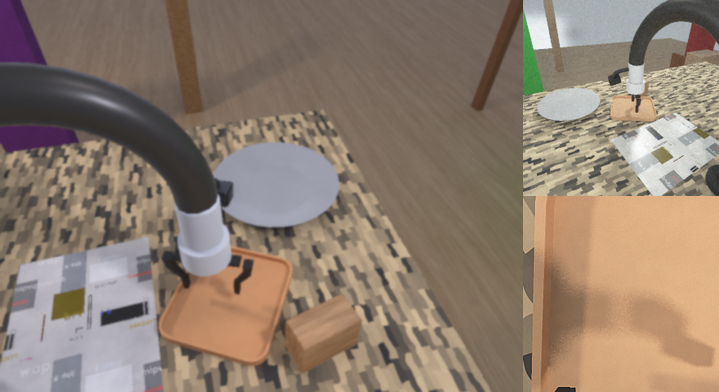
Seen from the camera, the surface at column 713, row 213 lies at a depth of one hundred nineteen millimetres.
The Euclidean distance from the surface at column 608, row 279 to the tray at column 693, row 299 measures thirty-nine millimetres.
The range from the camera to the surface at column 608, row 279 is one hundred thirty-three millimetres.
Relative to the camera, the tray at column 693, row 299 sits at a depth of one hundred thirty-one millimetres.
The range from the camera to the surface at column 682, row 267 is one hundred twenty-seven millimetres.
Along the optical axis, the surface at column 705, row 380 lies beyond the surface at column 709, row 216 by twenty-two millimetres.
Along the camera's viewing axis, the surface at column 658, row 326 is one hundred thirty-six millimetres out.
